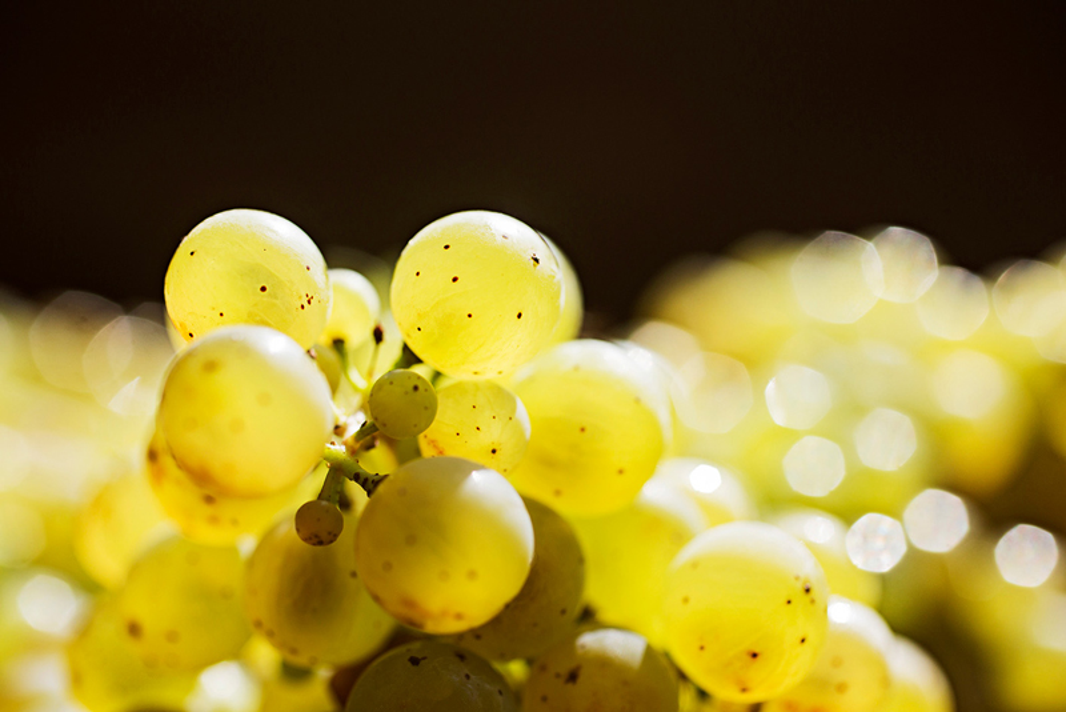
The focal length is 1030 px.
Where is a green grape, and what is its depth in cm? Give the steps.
Position in the image: (745, 611)
Endpoints: (744, 522), (746, 700)
Size in pixels = sqrt((746 - 744)^2 + (700 - 522)^2) = 178 px
Real size ≈ 1.6 cm
Distance from the camera = focal length * real size / size in pixels = 1030 * 1.6 / 178 = 9.3 cm
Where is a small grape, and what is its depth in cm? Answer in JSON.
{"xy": [403, 403], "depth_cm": 8.0}
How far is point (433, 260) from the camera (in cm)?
8.6
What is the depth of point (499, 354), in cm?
8.9
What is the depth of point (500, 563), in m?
0.080
